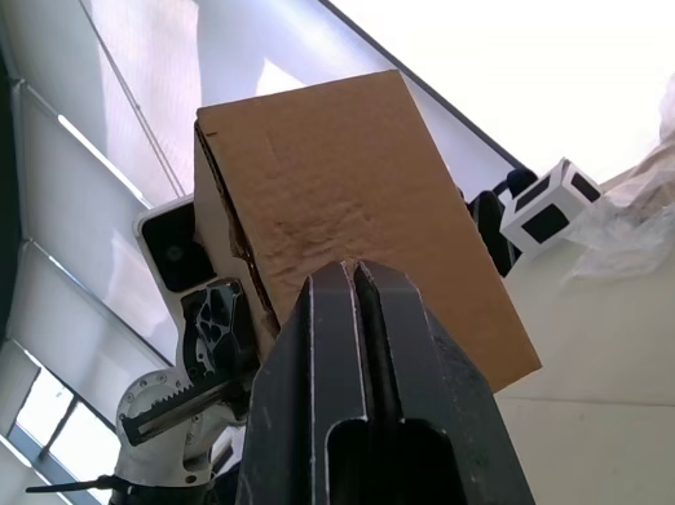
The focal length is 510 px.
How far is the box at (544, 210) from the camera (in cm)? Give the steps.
Actual span ~ 12.9 cm
Endpoints: (512, 244), (581, 172)
Apparent span = sqrt((581 - 512)**2 + (244 - 172)**2) = 100 px
Depth = focal length * actual span / apparent span = 510 * 12.9 / 100 = 65.8 cm
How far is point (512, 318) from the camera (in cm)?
12.9
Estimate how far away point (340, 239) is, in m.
0.127
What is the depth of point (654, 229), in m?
0.454
